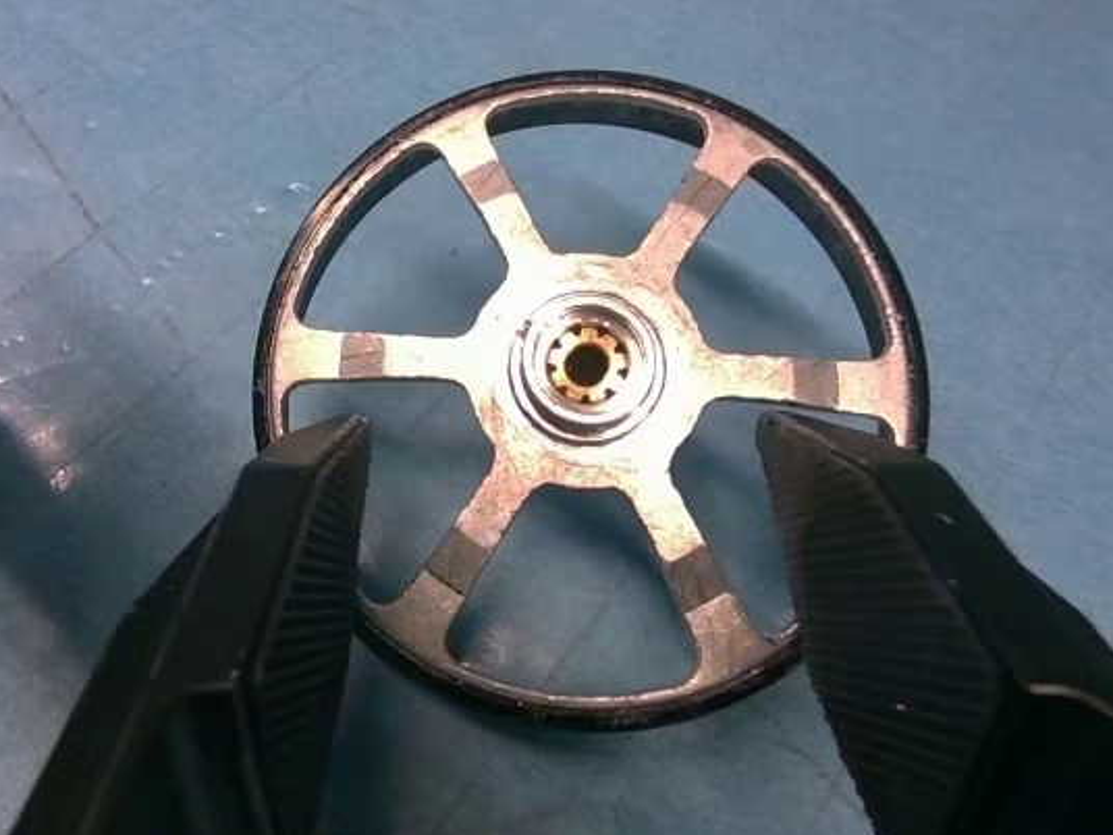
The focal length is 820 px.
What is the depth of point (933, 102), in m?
0.172
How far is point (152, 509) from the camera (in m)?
0.124
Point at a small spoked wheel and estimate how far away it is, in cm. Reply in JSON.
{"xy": [590, 372], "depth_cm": 10.3}
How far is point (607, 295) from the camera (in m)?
0.104
